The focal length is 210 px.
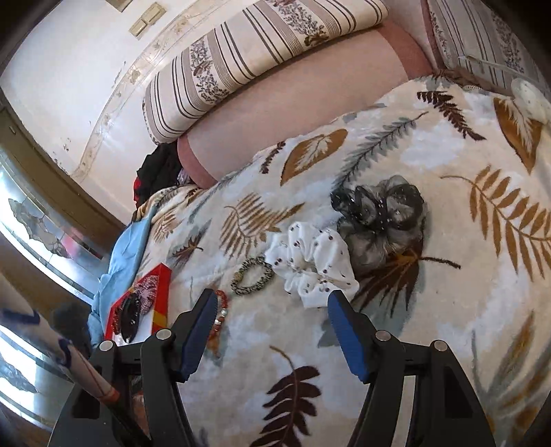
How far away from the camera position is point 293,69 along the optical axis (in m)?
0.38

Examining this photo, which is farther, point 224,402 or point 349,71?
point 349,71

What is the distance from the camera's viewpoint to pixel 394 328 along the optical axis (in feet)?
0.46

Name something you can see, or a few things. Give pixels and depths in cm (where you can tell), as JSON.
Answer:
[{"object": "black mesh scrunchie", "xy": [379, 220]}, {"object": "white scrunchie", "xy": [310, 268], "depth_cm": 18.4}, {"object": "striped hair tie", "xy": [251, 275]}]

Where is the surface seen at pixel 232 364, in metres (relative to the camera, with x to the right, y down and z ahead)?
(-0.044, 0.143, 0.203)

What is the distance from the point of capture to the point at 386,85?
34.6 centimetres

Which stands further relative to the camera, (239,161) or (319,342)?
(239,161)

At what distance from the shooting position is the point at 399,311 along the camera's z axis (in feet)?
0.48

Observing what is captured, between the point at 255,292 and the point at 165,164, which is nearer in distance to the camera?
the point at 255,292

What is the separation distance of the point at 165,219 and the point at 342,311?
0.64 meters

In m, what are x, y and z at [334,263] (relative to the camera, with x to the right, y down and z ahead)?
(0.050, 0.021, 0.164)

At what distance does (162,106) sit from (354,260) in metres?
0.62

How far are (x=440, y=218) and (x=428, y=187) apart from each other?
4.5 cm

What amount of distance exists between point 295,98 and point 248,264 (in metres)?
0.40

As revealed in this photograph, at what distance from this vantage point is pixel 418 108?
258 millimetres

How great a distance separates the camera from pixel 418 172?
201 mm

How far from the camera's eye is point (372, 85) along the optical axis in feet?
1.17

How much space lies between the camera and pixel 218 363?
0.21 metres
